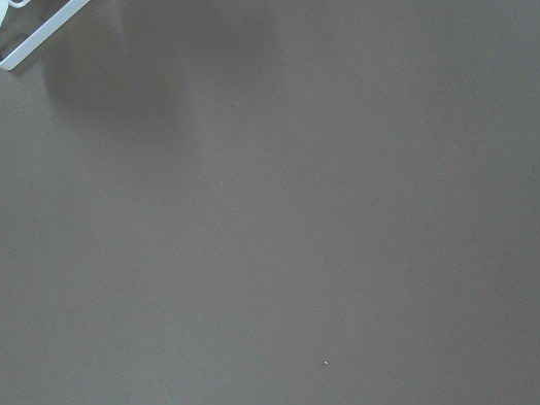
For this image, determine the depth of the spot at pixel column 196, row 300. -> 37.2 cm
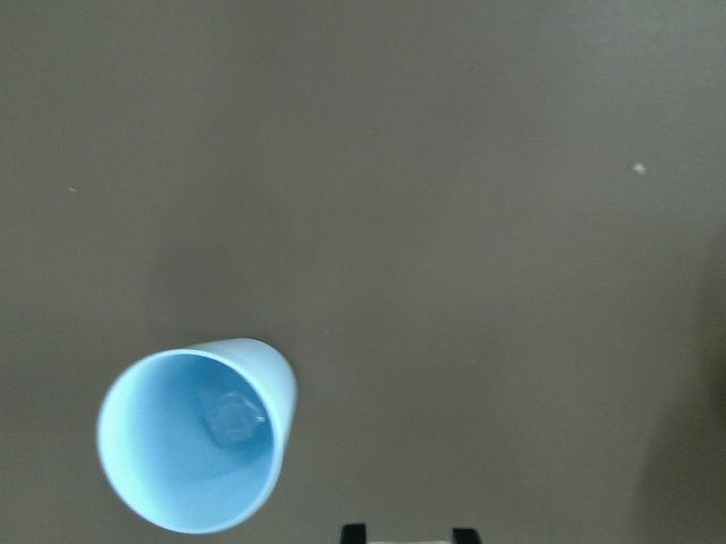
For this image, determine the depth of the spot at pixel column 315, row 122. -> 27.3 cm
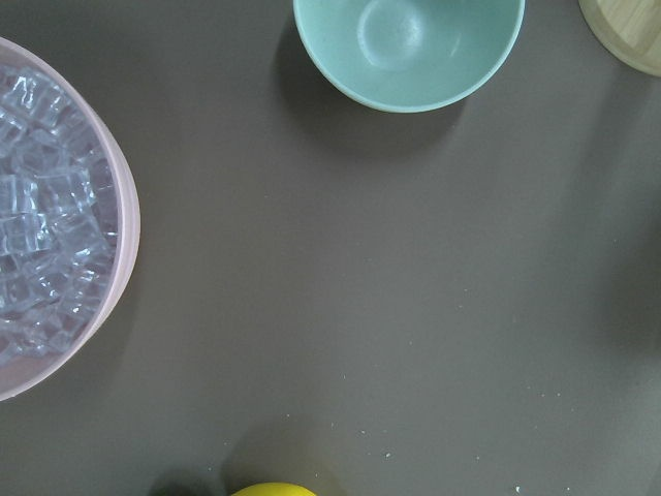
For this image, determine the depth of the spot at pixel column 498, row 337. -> 34.2 cm
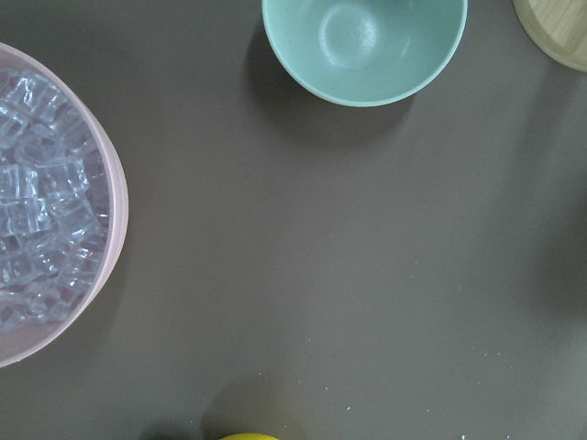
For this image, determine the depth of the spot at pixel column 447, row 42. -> 28.5 cm
